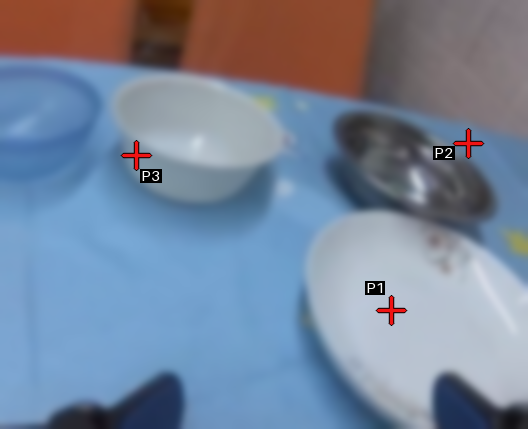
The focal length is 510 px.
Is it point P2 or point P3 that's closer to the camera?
point P3
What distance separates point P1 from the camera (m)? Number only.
0.299
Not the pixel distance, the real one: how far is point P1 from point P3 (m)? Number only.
0.179
